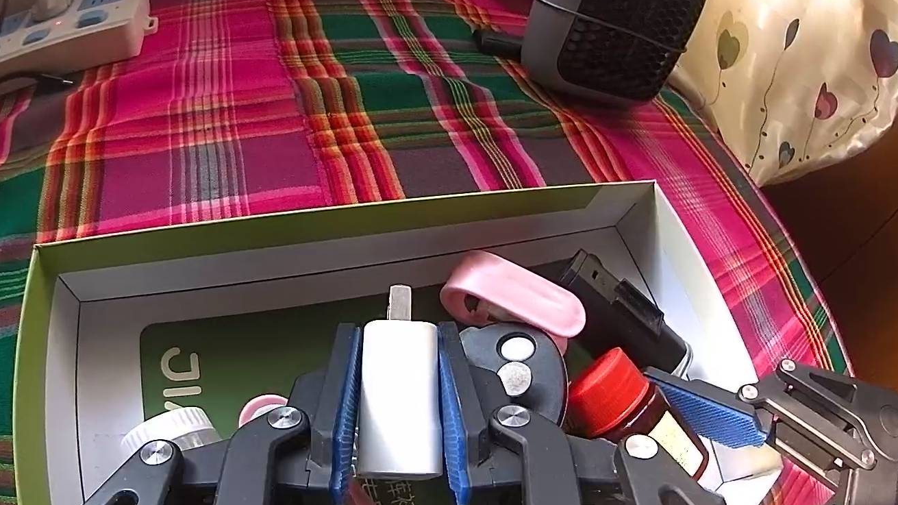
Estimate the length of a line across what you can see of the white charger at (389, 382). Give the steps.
Physical size ≈ 1.8 cm
Edges: (361, 382), (438, 382)
Apparent size = 438 − 361 = 77 px
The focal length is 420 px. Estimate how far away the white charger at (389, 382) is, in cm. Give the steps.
Distance from the camera = focal length × physical size ÷ apparent size = 420 × 1.8 ÷ 77 = 9.8 cm
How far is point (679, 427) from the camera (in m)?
0.102
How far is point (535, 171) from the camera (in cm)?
20.5
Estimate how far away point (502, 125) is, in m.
0.223
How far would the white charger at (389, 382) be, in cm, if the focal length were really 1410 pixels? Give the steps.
Distance from the camera = focal length × physical size ÷ apparent size = 1410 × 1.8 ÷ 77 = 33.0 cm
